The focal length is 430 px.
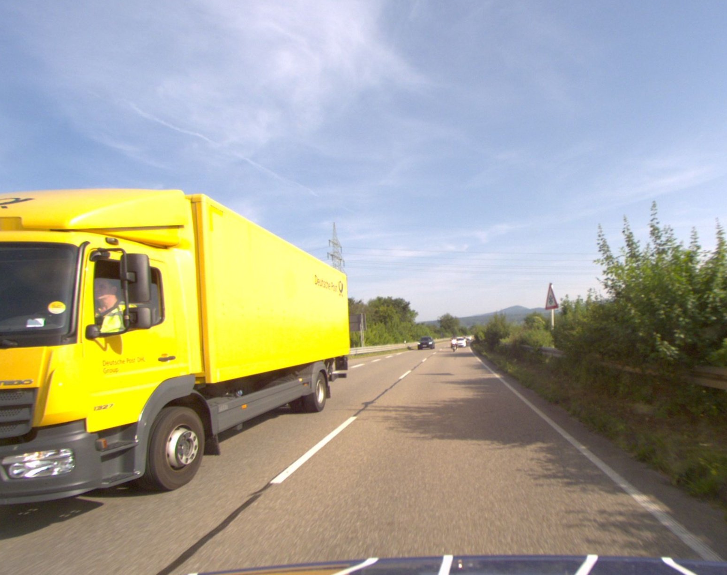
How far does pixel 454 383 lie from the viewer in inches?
562

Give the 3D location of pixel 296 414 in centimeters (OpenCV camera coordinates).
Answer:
(-133, 273, 929)

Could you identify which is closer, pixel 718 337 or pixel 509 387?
pixel 718 337

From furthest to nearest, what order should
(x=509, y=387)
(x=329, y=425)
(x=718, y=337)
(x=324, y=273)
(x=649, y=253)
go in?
(x=509, y=387) > (x=324, y=273) > (x=329, y=425) > (x=649, y=253) > (x=718, y=337)

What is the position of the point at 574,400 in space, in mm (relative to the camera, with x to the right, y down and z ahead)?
(4476, 2366, 8107)

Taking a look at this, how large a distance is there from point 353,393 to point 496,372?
719 centimetres

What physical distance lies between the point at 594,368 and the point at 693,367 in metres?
3.82

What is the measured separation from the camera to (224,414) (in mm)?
5826

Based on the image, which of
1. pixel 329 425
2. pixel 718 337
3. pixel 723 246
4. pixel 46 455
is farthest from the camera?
pixel 329 425

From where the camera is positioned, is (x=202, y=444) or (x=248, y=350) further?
(x=248, y=350)

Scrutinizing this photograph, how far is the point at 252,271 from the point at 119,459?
10.4 feet

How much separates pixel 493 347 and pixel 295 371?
26.6 m

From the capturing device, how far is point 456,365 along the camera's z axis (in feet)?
76.1

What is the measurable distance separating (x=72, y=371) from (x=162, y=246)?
1709 millimetres

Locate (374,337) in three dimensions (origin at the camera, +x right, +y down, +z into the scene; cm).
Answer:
(171, 616, 5235)

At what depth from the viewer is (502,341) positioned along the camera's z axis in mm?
28330

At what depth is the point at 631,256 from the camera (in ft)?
23.7

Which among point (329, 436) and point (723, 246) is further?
point (329, 436)

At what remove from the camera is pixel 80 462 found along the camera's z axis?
12.8 feet

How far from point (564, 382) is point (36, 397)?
10.5 metres

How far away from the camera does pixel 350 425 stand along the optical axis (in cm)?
831

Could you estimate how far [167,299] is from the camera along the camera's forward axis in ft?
16.9

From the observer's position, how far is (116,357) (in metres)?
4.49
